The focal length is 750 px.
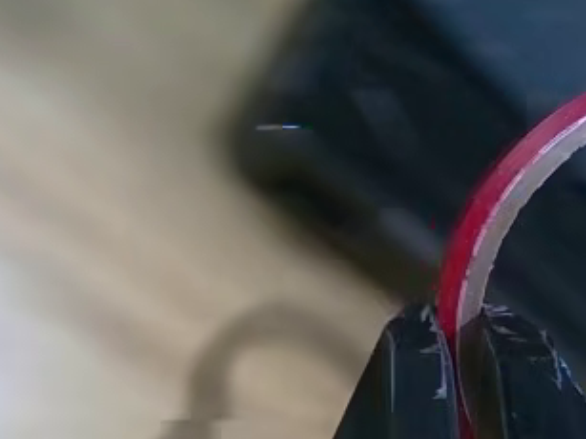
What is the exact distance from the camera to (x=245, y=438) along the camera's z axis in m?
0.193

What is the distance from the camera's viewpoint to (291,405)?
0.203 metres

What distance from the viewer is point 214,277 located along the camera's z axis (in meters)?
0.204

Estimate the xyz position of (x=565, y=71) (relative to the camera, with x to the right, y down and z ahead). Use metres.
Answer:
(0.090, -0.049, 0.244)

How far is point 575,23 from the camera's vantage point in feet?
0.758

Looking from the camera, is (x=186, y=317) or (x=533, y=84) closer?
(x=186, y=317)

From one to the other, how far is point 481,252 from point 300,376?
0.095m

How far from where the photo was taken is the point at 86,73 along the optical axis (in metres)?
0.205

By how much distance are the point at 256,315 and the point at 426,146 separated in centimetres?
6.8

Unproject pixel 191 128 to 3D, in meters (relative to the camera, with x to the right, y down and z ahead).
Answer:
(-0.027, -0.025, 0.216)

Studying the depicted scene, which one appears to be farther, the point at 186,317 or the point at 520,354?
the point at 186,317

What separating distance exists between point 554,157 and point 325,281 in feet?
0.360

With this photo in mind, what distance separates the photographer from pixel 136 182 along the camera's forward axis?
0.202 m

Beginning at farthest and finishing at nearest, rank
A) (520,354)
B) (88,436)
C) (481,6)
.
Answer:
(481,6) → (88,436) → (520,354)

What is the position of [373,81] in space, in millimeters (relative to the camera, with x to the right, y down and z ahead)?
(23, -38, 212)

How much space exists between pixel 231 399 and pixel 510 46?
0.473ft

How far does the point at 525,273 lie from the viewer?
0.231m

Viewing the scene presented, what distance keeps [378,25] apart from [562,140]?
0.113m

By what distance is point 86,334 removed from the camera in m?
0.181

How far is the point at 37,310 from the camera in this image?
0.581 ft

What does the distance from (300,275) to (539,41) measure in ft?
0.357

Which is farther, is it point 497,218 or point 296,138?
point 296,138

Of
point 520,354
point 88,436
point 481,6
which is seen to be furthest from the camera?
point 481,6
